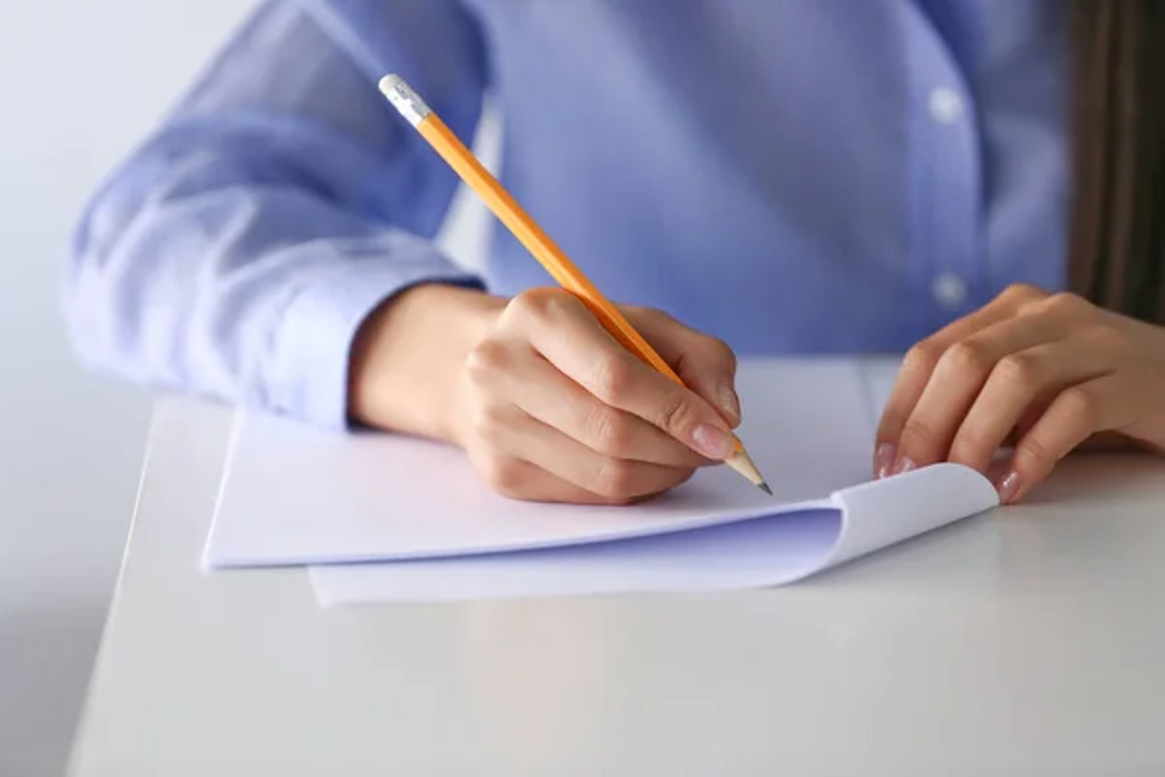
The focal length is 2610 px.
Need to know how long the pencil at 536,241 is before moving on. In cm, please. I make the pencil at 536,241 about 17.5 cm.
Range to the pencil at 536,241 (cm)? About 80.4 cm from the camera.
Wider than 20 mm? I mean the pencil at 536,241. no
